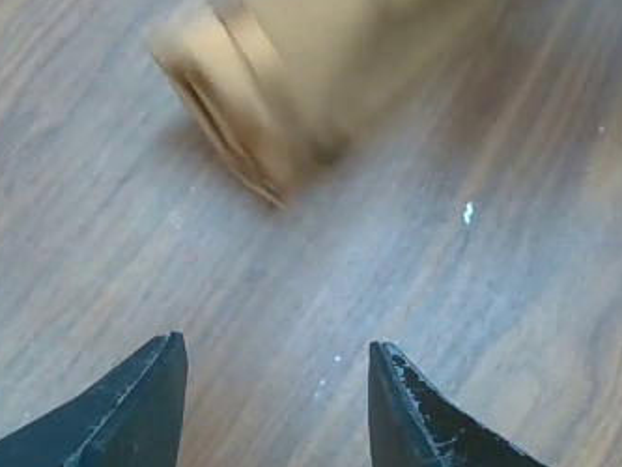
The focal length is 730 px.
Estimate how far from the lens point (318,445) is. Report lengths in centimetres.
About 25.2 cm
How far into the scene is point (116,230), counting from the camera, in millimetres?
About 250 mm
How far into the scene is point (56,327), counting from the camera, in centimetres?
About 24.2 cm
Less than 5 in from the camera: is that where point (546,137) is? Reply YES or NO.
NO
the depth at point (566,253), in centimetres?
About 27.8 cm
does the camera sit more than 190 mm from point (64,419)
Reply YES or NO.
NO
